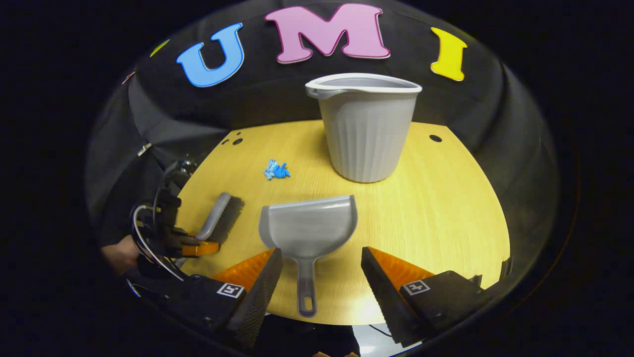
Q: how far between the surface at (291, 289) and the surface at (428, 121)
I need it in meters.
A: I'd say 0.809 meters.
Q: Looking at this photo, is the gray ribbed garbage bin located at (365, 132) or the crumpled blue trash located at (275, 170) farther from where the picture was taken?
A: That would be the crumpled blue trash.
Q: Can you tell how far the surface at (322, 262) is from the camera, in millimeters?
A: Somewhere near 270 millimeters.
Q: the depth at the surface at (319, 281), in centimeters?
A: The surface at (319, 281) sits about 24.4 centimeters away.
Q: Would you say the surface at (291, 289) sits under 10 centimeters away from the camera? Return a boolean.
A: false
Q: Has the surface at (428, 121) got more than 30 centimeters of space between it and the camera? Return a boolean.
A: true
